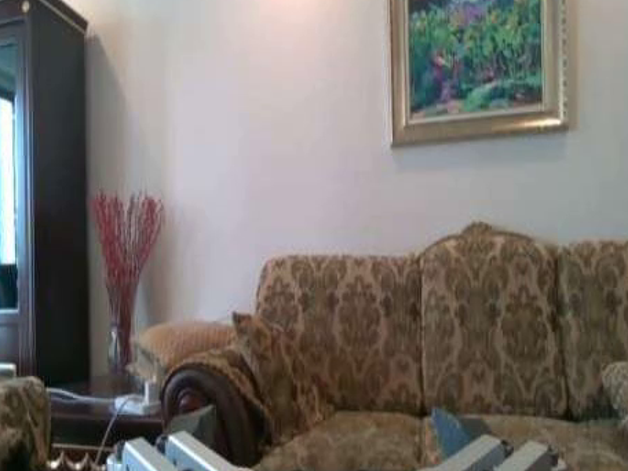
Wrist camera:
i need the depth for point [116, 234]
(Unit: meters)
2.38m.

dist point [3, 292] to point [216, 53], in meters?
1.50m.

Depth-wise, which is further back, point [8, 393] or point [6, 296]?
Point [6, 296].

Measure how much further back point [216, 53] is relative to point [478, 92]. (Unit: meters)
0.33m.

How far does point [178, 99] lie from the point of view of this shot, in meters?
2.56m.

